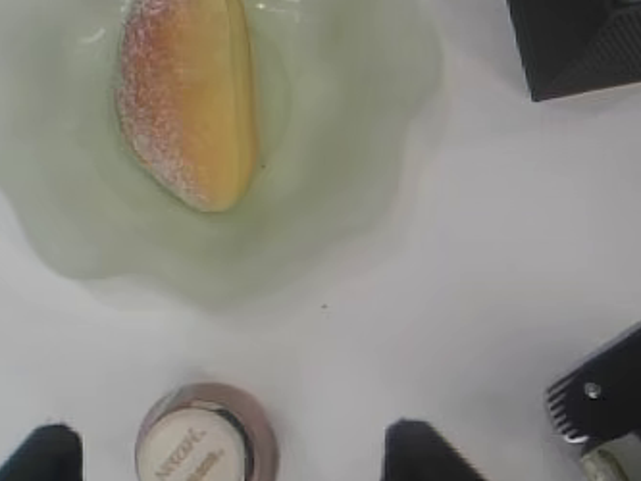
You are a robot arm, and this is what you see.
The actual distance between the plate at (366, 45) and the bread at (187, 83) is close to 9.4 cm.
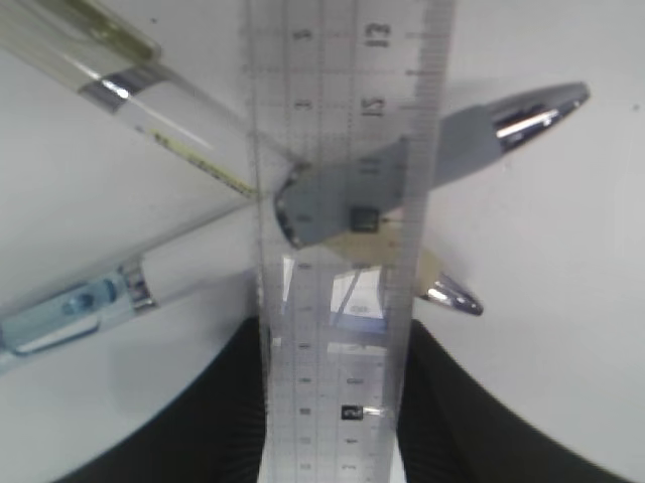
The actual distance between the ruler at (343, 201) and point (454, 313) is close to 4.9 cm.
